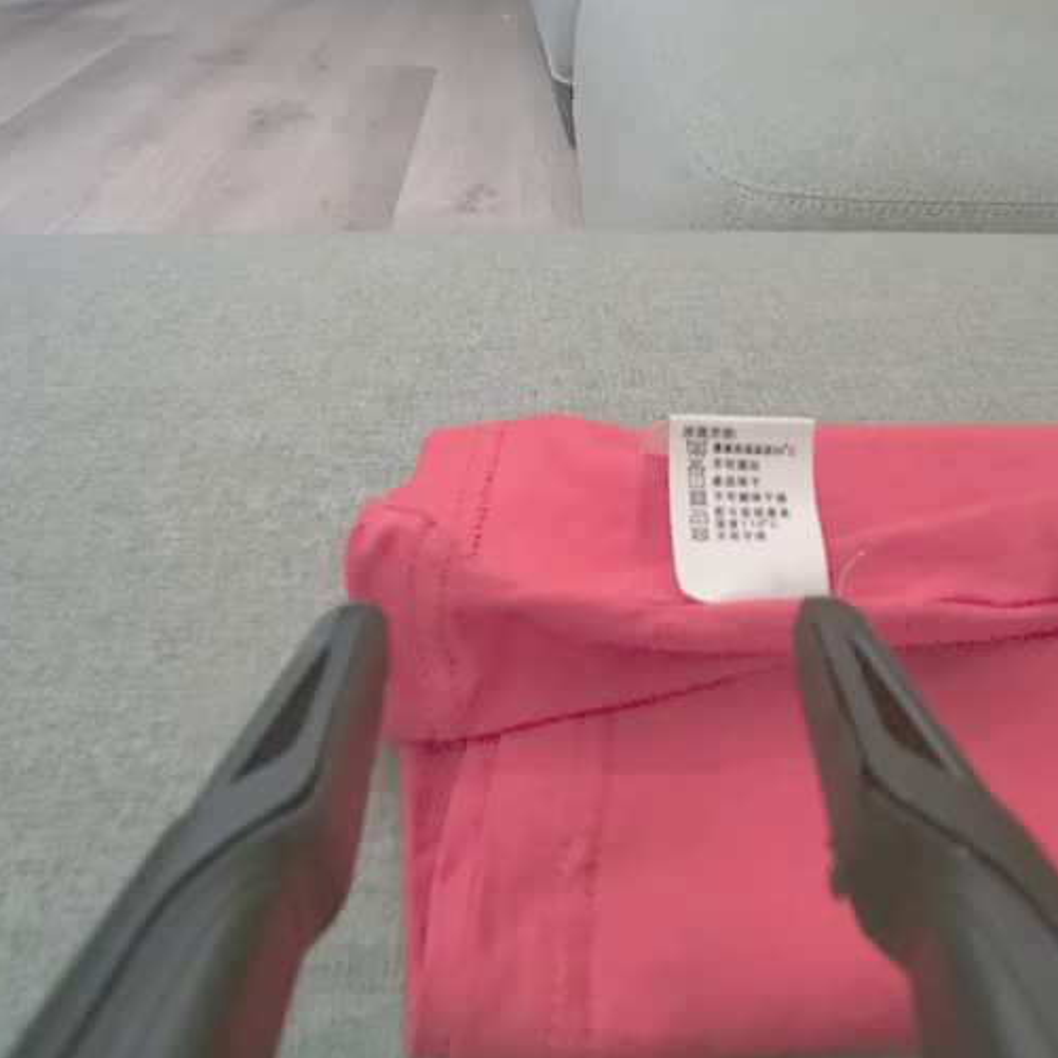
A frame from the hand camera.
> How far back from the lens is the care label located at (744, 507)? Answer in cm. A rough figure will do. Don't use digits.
Eighteen centimetres
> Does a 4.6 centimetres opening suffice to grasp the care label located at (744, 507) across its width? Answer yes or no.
Yes
